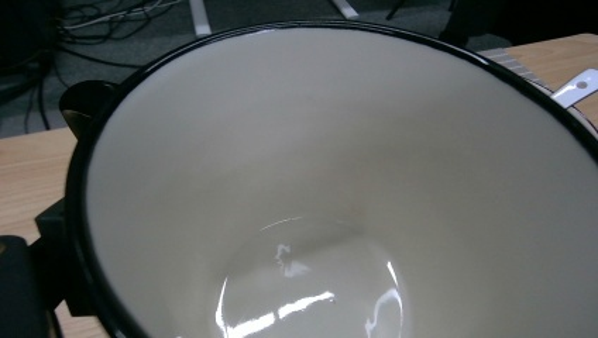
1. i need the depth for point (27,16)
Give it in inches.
About 42.0 inches
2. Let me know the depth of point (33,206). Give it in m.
About 0.219 metres
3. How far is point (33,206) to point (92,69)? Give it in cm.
About 128.0 centimetres
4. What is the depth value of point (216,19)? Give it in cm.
About 151.1 centimetres
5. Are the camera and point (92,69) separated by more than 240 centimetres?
No
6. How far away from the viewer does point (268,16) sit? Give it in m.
About 1.564 metres
